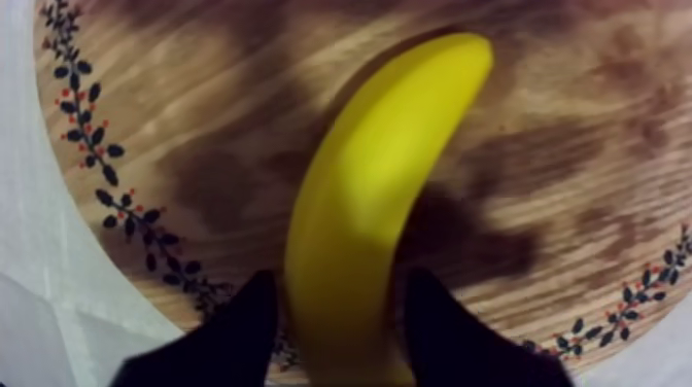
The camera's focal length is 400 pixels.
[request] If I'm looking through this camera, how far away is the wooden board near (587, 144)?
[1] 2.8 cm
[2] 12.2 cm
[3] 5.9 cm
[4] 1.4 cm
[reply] [2] 12.2 cm
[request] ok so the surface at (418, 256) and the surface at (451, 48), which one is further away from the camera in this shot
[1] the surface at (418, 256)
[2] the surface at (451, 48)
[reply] [1] the surface at (418, 256)
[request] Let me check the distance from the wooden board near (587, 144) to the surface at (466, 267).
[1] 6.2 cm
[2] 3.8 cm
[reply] [1] 6.2 cm
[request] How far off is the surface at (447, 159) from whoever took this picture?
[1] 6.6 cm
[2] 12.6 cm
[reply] [2] 12.6 cm
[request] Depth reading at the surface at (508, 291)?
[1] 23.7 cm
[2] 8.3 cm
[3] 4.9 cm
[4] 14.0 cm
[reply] [4] 14.0 cm
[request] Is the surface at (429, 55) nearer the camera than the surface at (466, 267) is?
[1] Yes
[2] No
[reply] [1] Yes
